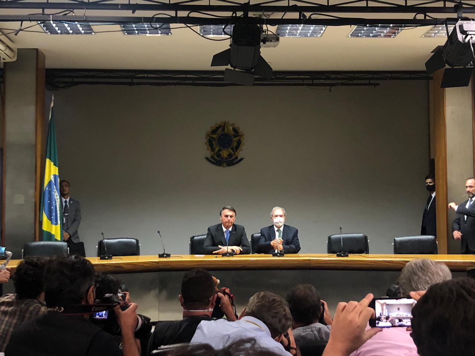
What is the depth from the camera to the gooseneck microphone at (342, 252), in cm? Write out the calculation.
Opposite edges: (341, 227), (338, 256)
Physical size parallel to the image plane ≈ 30.2 cm
Size in the image = sqrt((341 - 338)^2 + (256 - 227)^2) = 29 px
Focal length ≈ 520 px
Depth = focal length * physical size / size in the image = 520 * 30.2 / 29 = 541.5 cm
